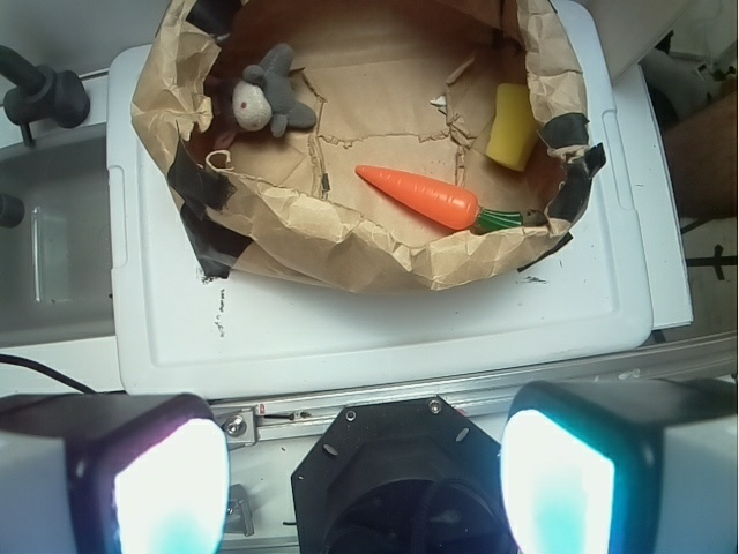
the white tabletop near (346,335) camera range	29 centimetres
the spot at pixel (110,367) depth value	29 centimetres
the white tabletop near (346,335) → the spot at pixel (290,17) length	25 centimetres
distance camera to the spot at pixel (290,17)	29 centimetres
